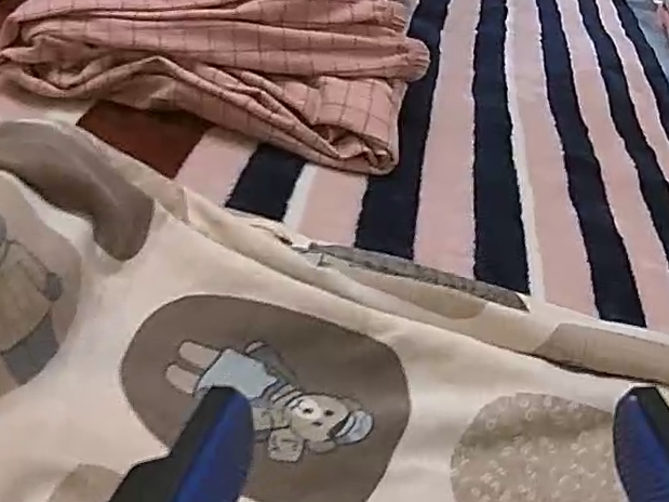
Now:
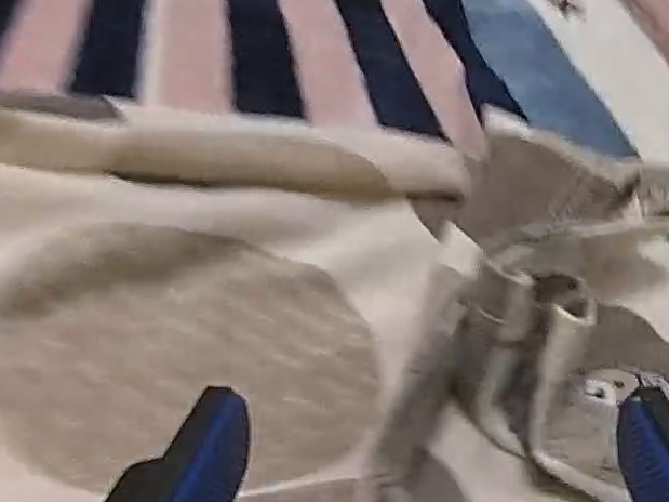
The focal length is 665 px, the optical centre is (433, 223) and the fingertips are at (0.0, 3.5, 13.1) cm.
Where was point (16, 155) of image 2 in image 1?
[473, 330]
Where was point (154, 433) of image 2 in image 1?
out of view
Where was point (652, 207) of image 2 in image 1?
out of view
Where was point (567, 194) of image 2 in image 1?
out of view
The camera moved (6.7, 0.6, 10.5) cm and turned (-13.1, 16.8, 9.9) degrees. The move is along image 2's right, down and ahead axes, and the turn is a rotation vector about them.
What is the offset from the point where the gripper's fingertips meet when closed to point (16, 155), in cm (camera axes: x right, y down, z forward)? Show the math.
Match in image 1: (473, 330)
Lens distortion: too large to triangulate
Depth: about 17.9 cm
Right of the camera: about -13.1 cm
Down from the camera: about -2.1 cm
Offset = (right, down, depth) - fingertips = (-13.1, -2.1, 17.9) - (0.0, 3.5, 13.1) = (-13.1, -5.6, 4.8) cm
Is that point where the fingertips would close? no
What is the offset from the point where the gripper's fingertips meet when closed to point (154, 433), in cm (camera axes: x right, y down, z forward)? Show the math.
Match in image 1: out of view, so can't triangulate
Depth: about 15.7 cm
Right of the camera: about -7.3 cm
Down from the camera: about 5.5 cm
Offset = (right, down, depth) - fingertips = (-7.3, 5.5, 15.7) - (0.0, 3.5, 13.1) = (-7.3, 2.0, 2.6) cm
Is that point where the fingertips would close? no
